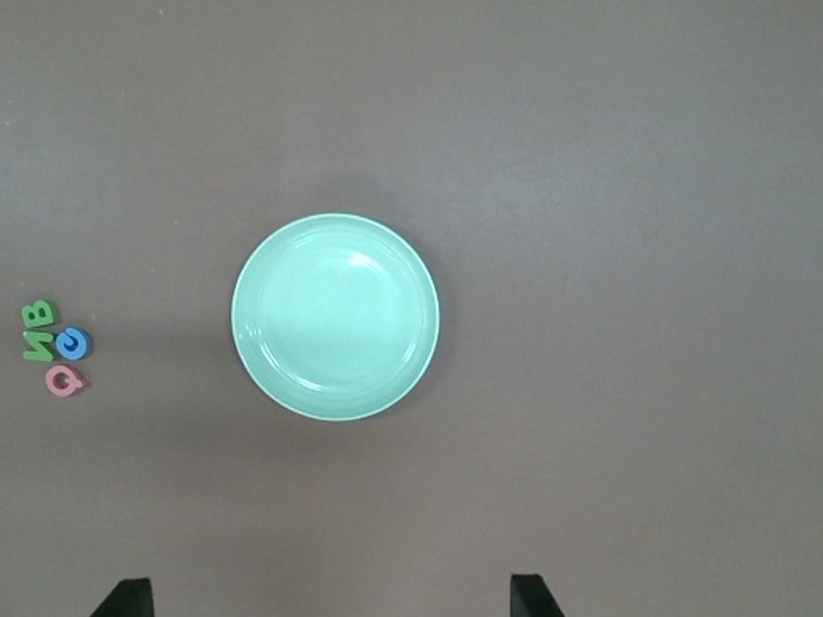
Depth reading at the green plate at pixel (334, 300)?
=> 23.4 inches
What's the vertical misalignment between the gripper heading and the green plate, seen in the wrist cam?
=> Up: 2.9 inches
